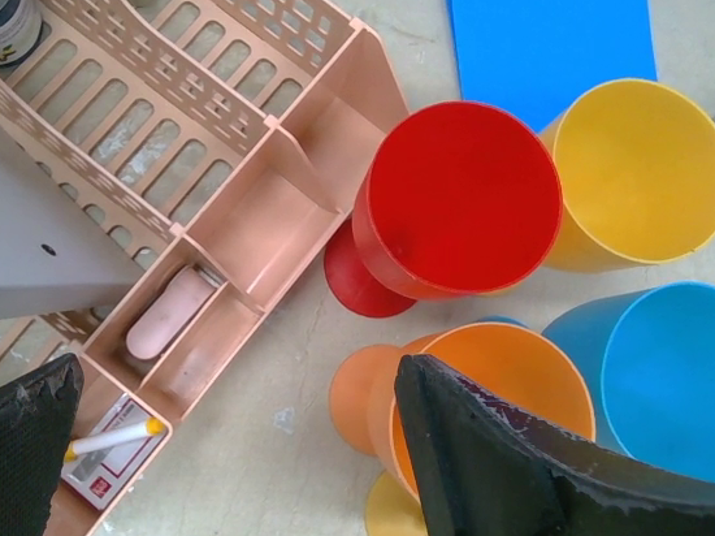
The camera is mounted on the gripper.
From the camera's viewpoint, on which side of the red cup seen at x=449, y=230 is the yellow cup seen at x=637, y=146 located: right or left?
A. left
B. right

B

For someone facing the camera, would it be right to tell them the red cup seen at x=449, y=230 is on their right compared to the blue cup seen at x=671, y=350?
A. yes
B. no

A

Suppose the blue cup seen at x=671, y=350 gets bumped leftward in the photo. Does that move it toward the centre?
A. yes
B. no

A

